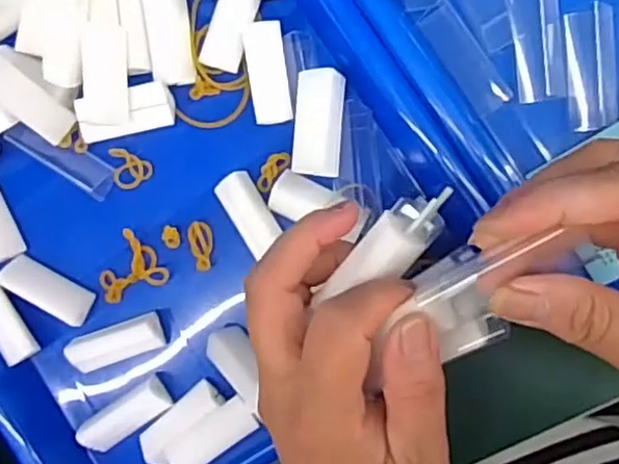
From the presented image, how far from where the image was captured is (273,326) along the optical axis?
8.99 inches

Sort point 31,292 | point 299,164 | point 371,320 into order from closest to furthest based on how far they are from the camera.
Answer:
point 371,320, point 299,164, point 31,292

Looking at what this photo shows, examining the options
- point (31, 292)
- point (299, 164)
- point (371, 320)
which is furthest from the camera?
point (31, 292)

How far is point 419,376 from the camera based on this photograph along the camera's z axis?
212mm

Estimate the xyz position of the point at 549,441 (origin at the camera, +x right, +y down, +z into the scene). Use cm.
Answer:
(11.6, 10.1, 32.6)

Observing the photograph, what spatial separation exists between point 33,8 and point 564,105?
0.250 metres

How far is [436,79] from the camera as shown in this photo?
0.312m

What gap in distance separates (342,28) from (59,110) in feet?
0.460

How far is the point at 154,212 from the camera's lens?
32.9cm

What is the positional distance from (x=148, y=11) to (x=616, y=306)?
241 mm

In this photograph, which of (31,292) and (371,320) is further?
(31,292)

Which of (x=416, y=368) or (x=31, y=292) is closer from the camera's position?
(x=416, y=368)

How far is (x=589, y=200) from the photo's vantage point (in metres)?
0.185

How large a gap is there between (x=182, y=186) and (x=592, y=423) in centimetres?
22.9

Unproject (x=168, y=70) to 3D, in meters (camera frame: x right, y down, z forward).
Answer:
(-0.068, -0.078, 0.317)

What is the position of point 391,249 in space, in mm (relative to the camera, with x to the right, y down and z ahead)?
(28, 6, 227)

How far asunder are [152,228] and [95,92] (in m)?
0.071

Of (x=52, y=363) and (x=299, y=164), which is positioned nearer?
(x=299, y=164)

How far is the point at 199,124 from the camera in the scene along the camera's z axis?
324 mm

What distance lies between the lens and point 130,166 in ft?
1.071

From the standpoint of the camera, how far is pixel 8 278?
326 millimetres

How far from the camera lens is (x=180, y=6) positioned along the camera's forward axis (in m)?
0.319
